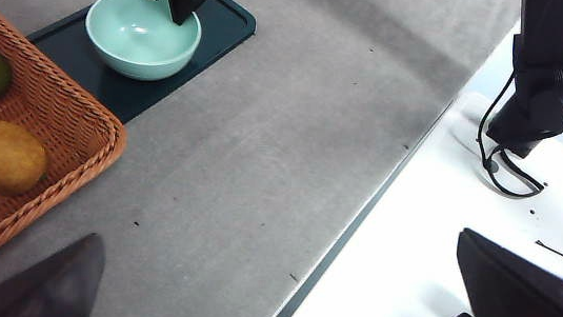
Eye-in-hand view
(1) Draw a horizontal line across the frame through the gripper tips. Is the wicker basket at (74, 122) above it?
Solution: yes
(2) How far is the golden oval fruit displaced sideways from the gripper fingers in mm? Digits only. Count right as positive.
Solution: -239
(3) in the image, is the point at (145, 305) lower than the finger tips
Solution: yes
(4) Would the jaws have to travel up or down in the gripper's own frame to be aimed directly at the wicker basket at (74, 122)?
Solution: down
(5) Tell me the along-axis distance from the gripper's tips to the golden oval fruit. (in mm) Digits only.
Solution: 275
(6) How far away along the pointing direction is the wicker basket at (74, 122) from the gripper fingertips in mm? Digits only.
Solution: 335
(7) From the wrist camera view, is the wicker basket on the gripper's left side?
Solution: yes
